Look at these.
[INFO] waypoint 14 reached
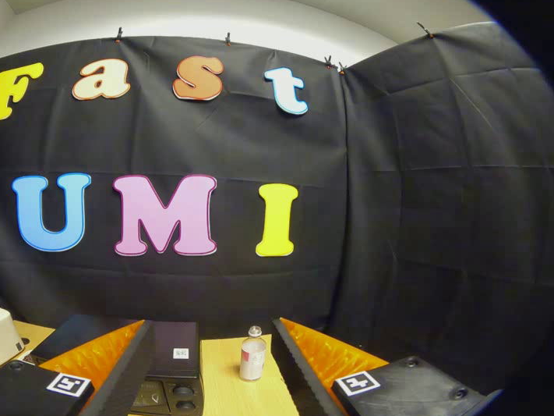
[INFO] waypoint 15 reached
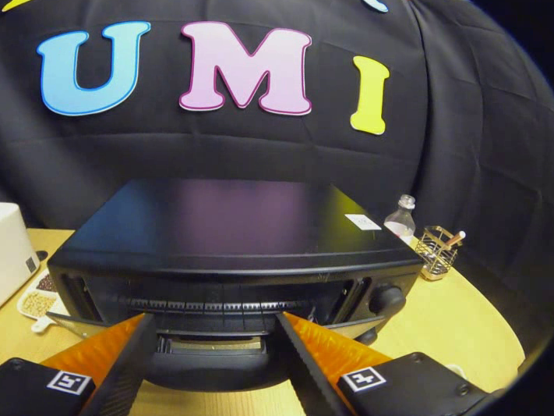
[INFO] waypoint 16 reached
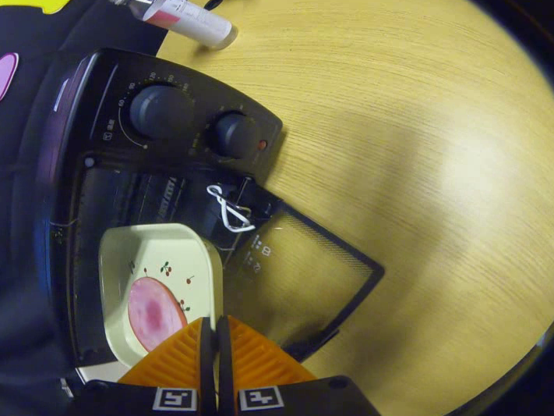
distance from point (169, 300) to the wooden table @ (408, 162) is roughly 0.228 metres
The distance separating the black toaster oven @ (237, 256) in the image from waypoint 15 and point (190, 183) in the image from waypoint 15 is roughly 0.213 metres.
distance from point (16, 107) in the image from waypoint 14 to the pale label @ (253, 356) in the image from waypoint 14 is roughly 1.362 metres
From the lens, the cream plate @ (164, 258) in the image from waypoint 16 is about 0.174 metres away.
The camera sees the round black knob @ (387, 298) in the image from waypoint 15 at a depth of 0.222 metres.
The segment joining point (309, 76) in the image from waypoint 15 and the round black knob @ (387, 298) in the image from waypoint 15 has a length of 0.679 metres.
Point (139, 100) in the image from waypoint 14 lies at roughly 0.790 metres from the camera.
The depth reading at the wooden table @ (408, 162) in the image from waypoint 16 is 0.194 metres.
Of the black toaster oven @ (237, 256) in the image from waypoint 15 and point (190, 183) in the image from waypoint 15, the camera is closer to the black toaster oven @ (237, 256) in the image from waypoint 15.
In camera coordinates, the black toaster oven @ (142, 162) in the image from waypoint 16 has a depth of 0.137 metres.
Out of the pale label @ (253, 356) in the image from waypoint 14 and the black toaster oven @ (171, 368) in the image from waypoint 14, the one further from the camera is the pale label.
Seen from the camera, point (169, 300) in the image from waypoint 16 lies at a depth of 0.163 metres.
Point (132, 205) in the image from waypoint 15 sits 0.265 metres from the camera.
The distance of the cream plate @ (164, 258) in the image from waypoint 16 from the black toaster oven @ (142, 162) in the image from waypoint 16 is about 0.085 metres.
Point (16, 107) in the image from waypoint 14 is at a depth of 0.553 metres.
